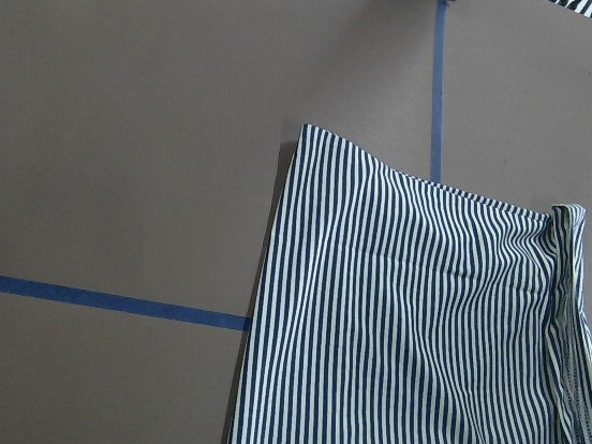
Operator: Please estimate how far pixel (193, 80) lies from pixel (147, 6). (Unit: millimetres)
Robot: 71 mm.
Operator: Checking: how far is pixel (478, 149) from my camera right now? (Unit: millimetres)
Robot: 462 mm.
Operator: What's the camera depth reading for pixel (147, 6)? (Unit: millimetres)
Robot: 396 mm.
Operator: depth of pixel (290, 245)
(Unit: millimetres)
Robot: 371 mm.
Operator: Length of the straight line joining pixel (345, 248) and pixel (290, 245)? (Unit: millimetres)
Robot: 45 mm.
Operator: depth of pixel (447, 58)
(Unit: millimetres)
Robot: 482 mm.
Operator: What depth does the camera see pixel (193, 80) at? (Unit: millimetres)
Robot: 389 mm.
